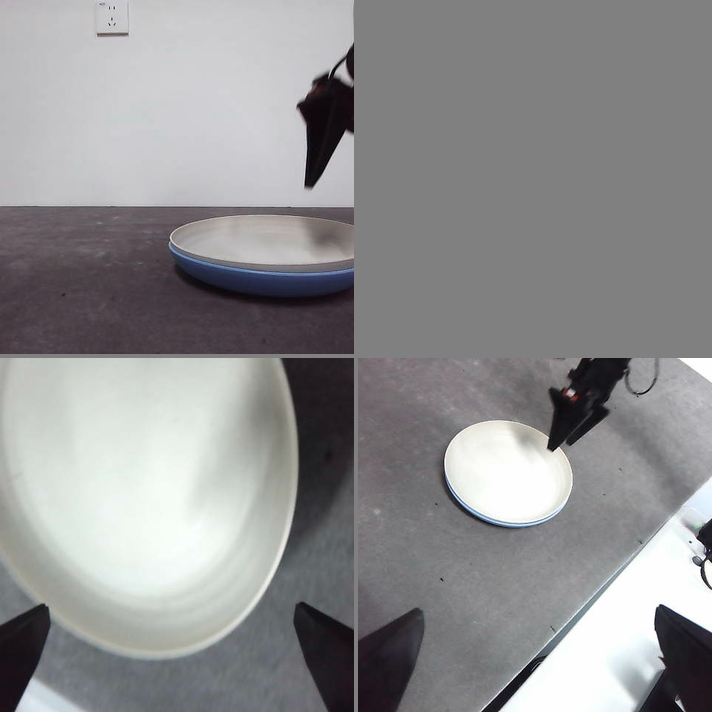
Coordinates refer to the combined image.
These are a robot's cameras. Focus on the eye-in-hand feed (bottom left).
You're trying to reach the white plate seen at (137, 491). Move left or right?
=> left
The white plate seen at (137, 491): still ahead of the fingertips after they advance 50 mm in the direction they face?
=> yes
